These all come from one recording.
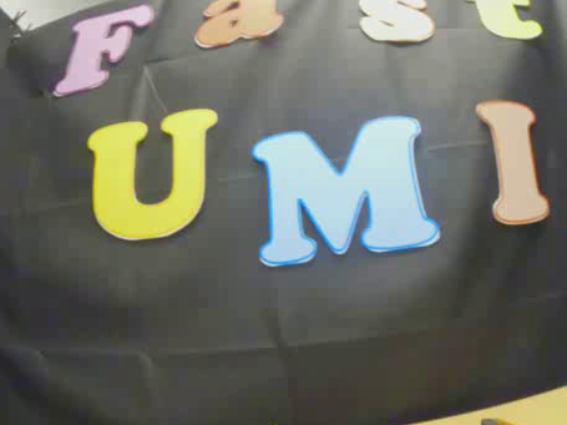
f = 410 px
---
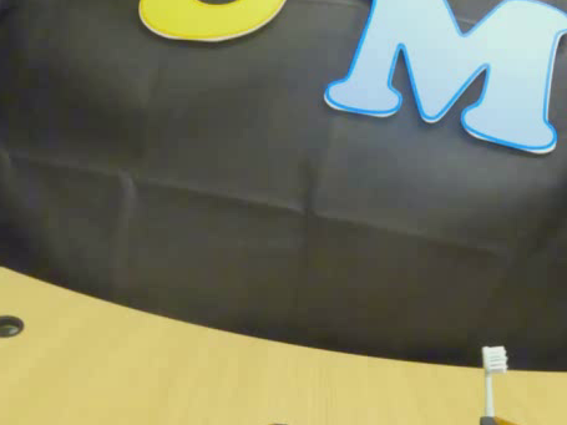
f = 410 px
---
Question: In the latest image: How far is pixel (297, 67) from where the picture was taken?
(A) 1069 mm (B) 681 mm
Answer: B

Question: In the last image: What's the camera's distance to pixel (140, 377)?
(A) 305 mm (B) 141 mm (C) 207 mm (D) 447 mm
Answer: D

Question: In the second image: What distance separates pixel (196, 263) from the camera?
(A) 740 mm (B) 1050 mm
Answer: A

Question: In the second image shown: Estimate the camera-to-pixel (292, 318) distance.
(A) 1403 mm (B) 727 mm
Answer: B

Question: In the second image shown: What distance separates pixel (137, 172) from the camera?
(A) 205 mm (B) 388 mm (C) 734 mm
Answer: C

